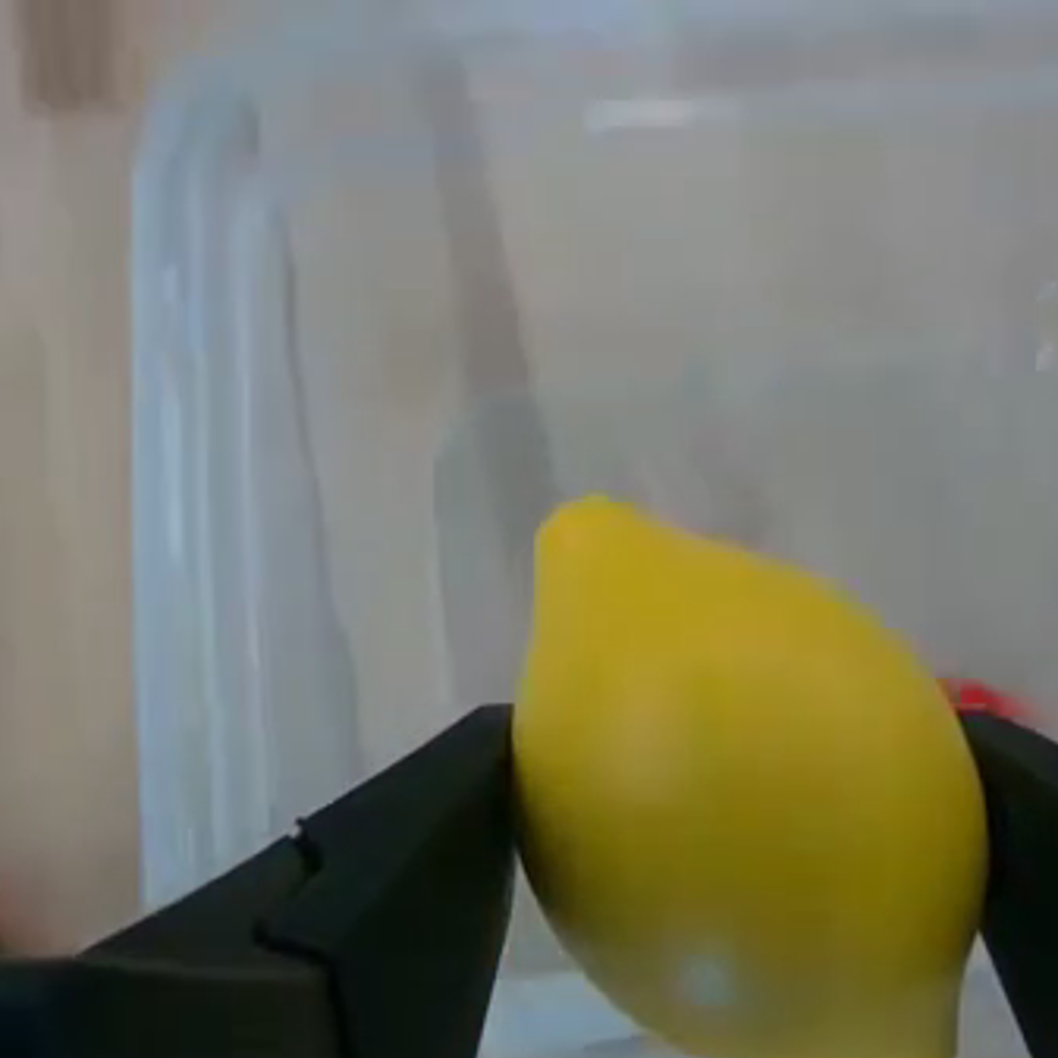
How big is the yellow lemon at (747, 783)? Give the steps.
Actual size ≈ 4.5 cm
Edge pixels: (697, 1052), (789, 565)
Size in the image = √((789 - 697)² + (1052 - 565)²) = 496 px
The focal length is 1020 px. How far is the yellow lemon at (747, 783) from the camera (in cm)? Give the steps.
Depth = focal length × actual size / size in the image = 1020 × 4.5 / 496 = 9.3 cm
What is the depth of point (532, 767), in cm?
9.3
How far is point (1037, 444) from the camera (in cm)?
19.9
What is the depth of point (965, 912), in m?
0.089
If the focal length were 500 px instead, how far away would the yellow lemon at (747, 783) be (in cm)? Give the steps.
Depth = focal length × actual size / size in the image = 500 × 4.5 / 496 = 4.5 cm
